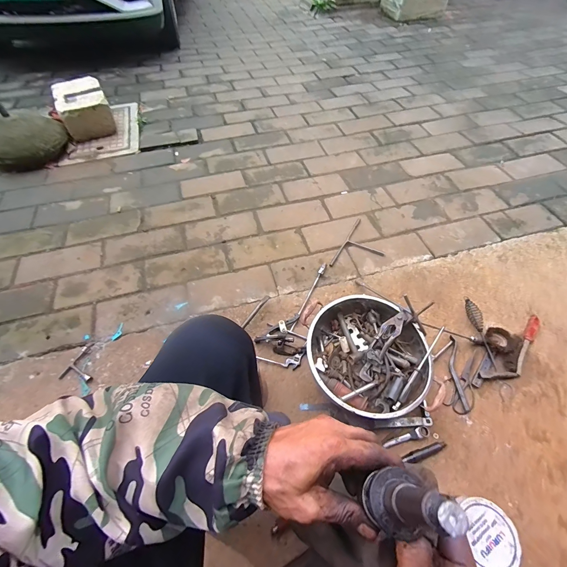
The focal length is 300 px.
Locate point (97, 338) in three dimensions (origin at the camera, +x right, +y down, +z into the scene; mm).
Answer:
(-592, 174, 935)

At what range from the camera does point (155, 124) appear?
5.321ft

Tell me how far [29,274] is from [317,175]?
1237 mm

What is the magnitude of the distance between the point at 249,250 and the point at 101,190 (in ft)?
2.52

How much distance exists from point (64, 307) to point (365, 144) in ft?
5.09

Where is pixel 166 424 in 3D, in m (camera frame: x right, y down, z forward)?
(-0.116, 0.139, 0.289)

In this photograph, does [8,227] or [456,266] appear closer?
[456,266]

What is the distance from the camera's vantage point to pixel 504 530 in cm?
60.5

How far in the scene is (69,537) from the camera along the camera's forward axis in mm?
262

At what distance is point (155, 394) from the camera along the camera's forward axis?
0.30 meters

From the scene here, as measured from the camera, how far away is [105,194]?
51.87 inches

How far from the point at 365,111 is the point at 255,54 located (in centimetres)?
118.0

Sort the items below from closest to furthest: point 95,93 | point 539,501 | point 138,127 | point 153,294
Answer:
point 539,501 → point 153,294 → point 95,93 → point 138,127

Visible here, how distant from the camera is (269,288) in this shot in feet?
3.44

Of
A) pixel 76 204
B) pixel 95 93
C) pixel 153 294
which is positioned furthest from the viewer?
pixel 95 93

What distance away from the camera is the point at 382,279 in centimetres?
107.9

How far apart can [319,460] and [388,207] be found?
123.8 cm

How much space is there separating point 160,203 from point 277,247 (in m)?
0.57

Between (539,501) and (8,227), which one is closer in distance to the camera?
(539,501)

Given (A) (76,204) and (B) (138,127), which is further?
(B) (138,127)

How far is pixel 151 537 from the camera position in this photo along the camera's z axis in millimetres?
276

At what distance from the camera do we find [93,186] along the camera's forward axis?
1349 millimetres

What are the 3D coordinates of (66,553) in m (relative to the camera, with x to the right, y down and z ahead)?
(-0.191, 0.237, 0.254)
